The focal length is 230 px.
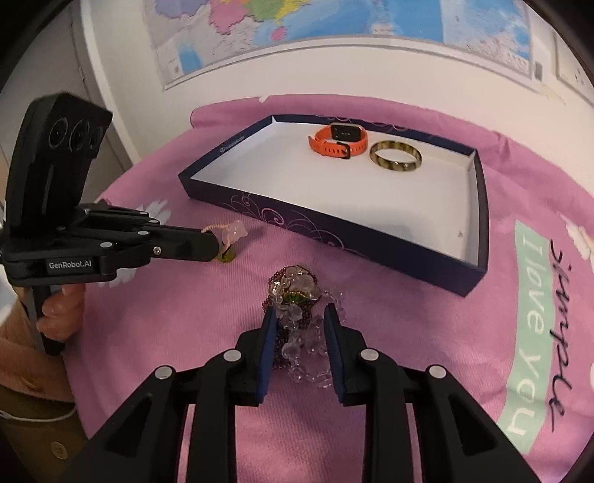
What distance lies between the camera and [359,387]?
66 millimetres

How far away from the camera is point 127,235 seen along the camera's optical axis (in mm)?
100

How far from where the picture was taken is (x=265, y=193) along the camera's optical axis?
22.1 cm

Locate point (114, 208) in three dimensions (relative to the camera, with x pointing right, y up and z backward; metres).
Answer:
(-0.150, 0.040, -0.138)

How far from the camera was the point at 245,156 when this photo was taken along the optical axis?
0.923 feet

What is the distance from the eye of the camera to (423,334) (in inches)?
4.49

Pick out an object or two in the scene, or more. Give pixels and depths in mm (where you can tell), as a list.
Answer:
- pink flowered cloth (186, 315): 148 mm
- mottled bangle (397, 157)
- yellow-green pendant (227, 255)
- dark blue tray (333, 234): 154 mm
- orange watch (337, 143)

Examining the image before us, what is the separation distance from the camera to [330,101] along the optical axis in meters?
0.315

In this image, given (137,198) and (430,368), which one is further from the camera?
(137,198)

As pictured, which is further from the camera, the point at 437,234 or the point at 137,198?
the point at 137,198

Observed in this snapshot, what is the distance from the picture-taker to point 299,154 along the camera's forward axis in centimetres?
26.1

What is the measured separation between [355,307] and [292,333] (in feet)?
0.137

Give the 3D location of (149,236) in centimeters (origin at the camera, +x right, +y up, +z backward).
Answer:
(-8.6, 1.2, -11.1)

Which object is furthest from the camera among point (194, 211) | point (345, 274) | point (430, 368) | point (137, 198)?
point (137, 198)

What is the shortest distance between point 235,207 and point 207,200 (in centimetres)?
4.8

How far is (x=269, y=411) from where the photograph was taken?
103 millimetres

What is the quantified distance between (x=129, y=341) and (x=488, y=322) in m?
0.265

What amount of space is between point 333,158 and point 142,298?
246 mm
